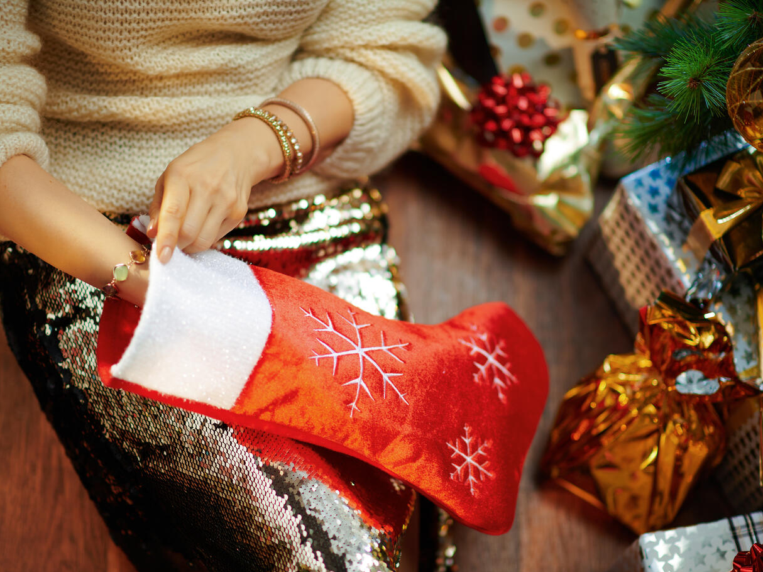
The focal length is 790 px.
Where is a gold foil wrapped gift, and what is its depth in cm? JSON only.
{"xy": [648, 418], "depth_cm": 87.7}
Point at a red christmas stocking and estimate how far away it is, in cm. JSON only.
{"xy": [339, 378], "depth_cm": 62.9}
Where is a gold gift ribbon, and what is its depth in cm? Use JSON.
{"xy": [757, 196], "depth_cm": 79.4}
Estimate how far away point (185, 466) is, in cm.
66.3
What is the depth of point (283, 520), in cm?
63.3
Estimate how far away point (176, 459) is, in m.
0.667
